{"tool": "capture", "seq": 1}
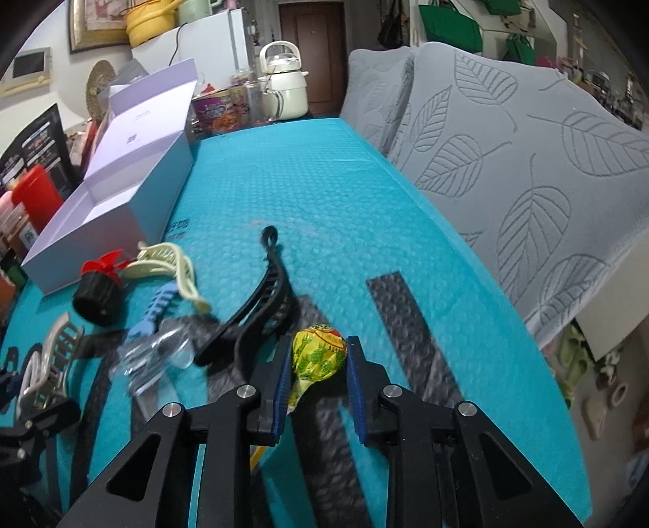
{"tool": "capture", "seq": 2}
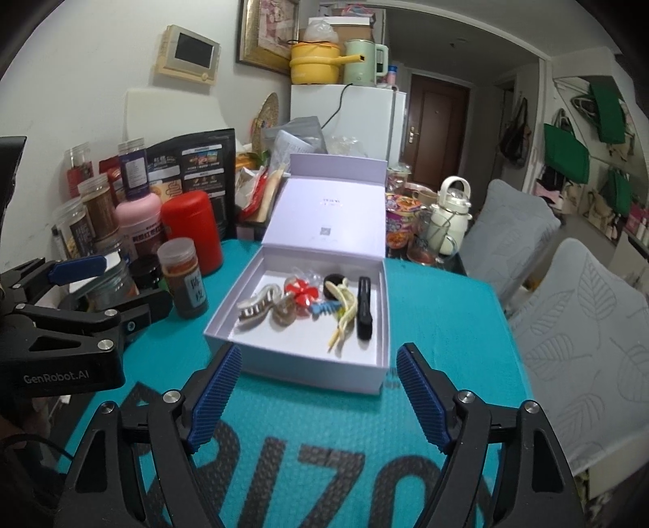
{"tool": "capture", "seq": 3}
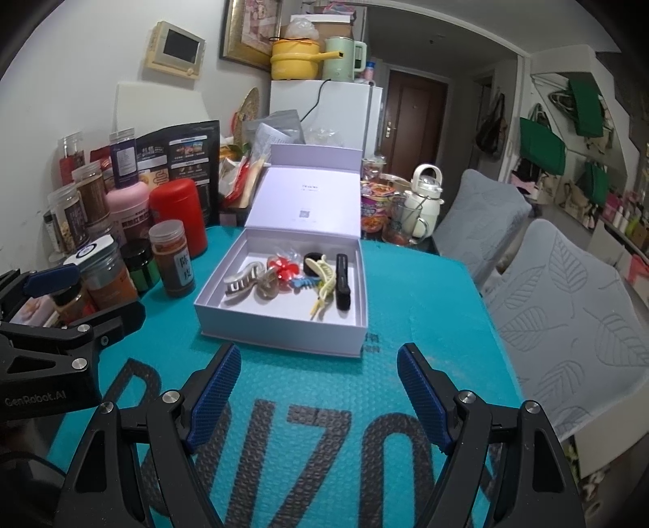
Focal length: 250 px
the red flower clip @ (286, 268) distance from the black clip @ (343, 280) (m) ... 0.10
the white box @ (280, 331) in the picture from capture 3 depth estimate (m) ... 0.30
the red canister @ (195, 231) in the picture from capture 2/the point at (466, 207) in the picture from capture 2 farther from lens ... point at (466, 207) in the picture from capture 2
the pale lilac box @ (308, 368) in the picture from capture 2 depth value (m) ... 0.27
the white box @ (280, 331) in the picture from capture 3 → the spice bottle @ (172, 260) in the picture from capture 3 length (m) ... 0.20
